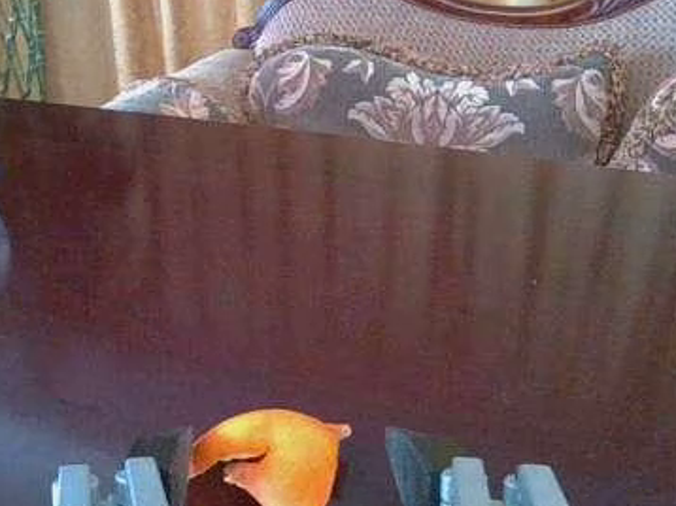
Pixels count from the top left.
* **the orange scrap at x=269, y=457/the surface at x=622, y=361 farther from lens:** surface at x=622, y=361
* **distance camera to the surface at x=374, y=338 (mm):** 304
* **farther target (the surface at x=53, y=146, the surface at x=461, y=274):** surface at x=53, y=146
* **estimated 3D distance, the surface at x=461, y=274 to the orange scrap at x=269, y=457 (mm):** 166
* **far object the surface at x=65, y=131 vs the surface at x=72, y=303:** surface at x=65, y=131
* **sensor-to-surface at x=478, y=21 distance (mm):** 1575
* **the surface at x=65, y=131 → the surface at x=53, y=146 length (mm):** 37
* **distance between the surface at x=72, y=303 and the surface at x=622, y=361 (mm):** 231
